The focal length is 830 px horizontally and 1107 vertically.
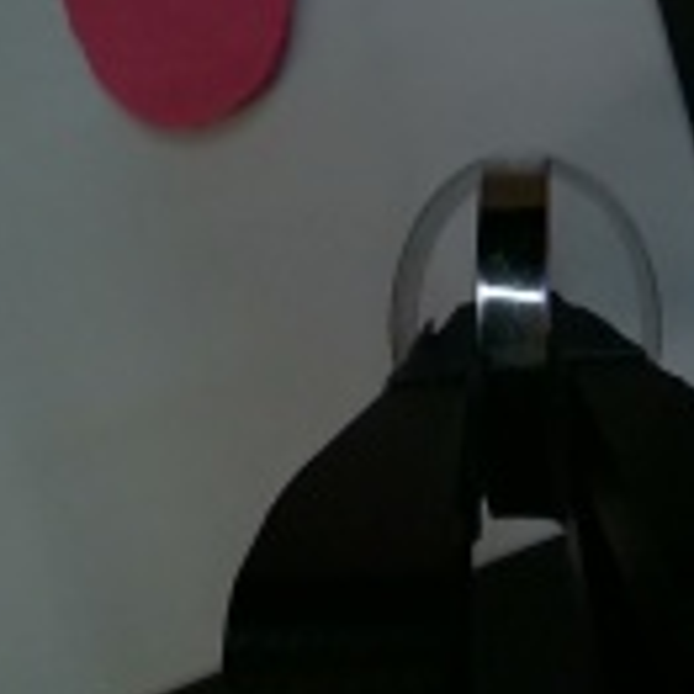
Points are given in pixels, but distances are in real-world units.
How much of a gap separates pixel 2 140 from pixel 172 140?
6.0 centimetres

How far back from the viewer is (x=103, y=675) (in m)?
0.298

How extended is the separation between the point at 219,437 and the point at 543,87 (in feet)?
0.437

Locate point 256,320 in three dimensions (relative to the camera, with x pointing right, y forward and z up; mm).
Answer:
(-28, 273, 7)

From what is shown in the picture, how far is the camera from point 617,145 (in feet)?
0.788

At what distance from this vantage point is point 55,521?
29.7cm

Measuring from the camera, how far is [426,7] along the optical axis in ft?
0.823

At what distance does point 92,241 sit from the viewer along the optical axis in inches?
11.22

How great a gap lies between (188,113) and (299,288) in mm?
56

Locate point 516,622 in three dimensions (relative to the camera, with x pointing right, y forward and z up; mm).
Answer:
(56, 272, -67)

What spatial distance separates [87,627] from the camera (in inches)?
11.72

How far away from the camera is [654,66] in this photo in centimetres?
23.5

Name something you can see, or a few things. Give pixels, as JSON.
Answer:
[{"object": "round metal cutter", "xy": [516, 246]}]

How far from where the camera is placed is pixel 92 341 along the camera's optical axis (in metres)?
0.288

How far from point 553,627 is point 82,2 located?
21.7 cm
